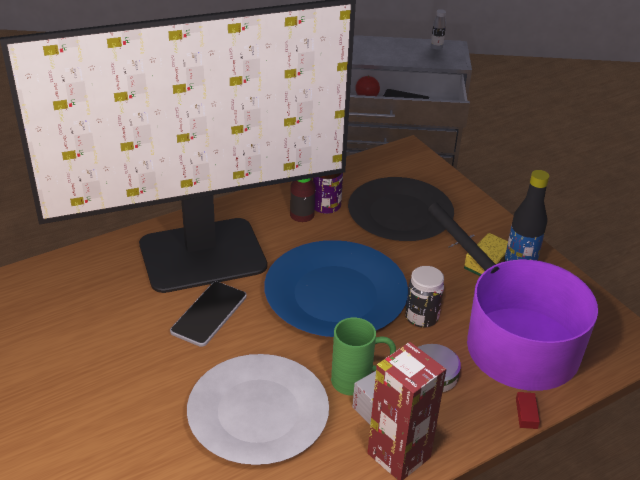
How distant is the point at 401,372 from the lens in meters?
1.217

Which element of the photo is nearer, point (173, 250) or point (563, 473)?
point (173, 250)

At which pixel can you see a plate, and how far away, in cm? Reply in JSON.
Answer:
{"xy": [335, 286], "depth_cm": 163.8}

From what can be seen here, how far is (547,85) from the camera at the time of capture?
394.9 centimetres

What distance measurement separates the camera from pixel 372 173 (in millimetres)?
1930

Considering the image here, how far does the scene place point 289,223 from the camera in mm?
1785

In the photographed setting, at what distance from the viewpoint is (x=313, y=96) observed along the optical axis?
155.4 cm

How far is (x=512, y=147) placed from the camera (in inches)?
139.73

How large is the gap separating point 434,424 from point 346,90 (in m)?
0.610

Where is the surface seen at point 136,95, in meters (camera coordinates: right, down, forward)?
(-0.297, -0.234, 1.441)

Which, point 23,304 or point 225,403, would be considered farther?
point 23,304

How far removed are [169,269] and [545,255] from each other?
72.3 cm

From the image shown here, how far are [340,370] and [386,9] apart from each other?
2924mm

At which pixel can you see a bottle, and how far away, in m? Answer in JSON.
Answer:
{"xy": [302, 200], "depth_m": 1.755}

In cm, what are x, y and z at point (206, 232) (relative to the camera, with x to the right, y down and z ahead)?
(-21.3, -1.4, 167.5)

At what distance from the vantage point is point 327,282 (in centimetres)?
164.6

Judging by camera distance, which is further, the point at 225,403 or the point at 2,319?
the point at 2,319

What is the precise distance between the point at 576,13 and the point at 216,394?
3.170 m

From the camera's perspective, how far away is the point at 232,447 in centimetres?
134.1
